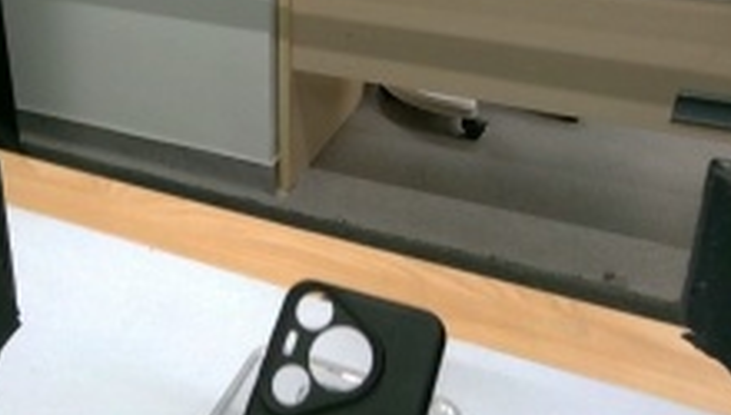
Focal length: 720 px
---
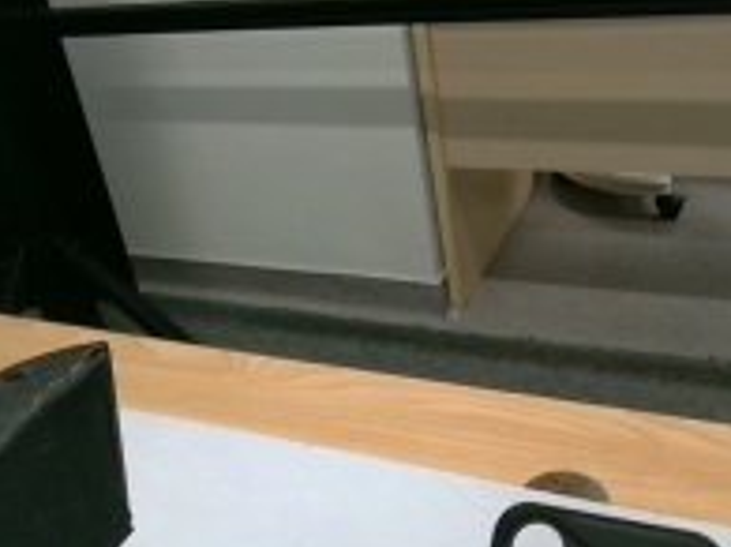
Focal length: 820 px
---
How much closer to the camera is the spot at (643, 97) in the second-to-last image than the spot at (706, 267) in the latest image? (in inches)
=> 12 inches.
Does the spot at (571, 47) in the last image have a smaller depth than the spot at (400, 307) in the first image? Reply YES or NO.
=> NO.
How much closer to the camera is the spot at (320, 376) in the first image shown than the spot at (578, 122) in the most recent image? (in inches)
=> 42 inches.
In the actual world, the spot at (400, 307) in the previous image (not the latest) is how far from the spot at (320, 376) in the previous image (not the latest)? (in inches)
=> Roughly 2 inches.
